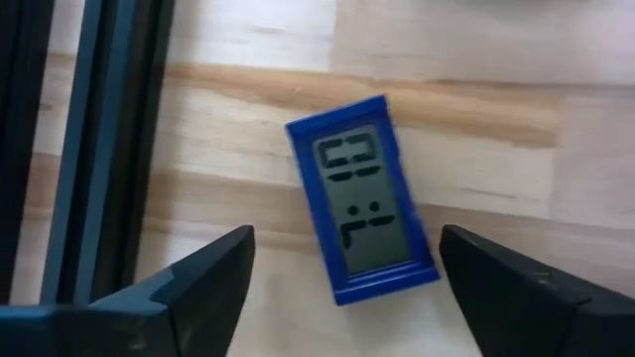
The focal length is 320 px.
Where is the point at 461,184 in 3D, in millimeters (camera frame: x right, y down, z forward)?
(50, 1, 114)

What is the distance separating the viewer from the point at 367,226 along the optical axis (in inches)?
4.15

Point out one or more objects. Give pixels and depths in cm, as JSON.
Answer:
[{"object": "small blue clock", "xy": [362, 212], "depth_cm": 10.6}]

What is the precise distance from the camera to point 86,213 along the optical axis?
0.109 m

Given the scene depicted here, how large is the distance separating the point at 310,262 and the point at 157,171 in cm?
6.9

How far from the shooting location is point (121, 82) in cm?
11.0

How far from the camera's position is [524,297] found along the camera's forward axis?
6.9 centimetres

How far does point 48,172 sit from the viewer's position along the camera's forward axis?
124 millimetres

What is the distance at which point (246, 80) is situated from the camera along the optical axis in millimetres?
124

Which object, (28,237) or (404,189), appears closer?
(404,189)

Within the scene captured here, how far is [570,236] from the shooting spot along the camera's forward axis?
4.32 inches

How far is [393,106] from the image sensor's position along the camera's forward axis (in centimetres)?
11.8

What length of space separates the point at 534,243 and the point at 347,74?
0.090m

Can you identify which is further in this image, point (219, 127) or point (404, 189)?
point (219, 127)

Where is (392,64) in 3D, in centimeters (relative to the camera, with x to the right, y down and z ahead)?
(2.7, -4.3, 11.9)

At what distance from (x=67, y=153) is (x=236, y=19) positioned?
0.079m

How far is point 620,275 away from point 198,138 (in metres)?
0.157
